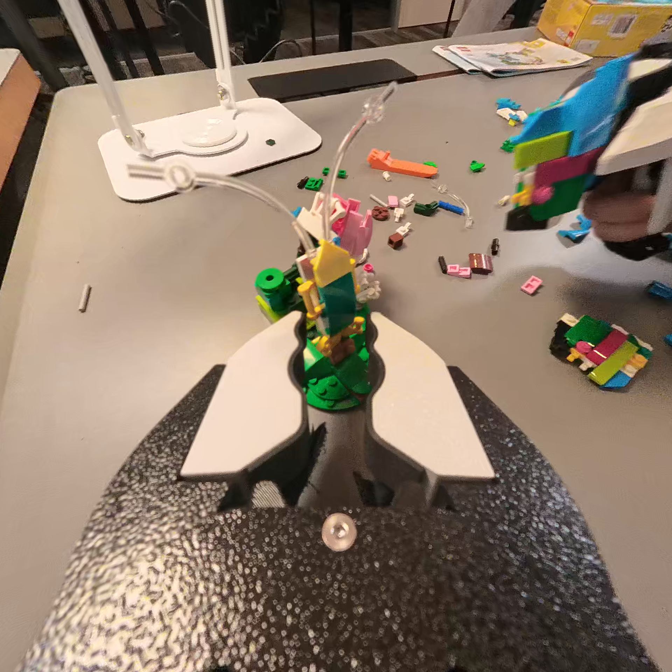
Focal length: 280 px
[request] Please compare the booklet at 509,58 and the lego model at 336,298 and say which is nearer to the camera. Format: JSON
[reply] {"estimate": "lego model"}
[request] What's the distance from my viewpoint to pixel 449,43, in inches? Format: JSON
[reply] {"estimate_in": 21.3}
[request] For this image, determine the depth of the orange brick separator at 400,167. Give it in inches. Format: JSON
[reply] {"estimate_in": 11.6}
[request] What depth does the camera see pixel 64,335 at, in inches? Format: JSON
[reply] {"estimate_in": 7.5}
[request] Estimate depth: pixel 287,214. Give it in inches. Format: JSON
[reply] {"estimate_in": 5.8}
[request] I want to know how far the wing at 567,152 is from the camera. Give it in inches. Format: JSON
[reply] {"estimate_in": 4.2}
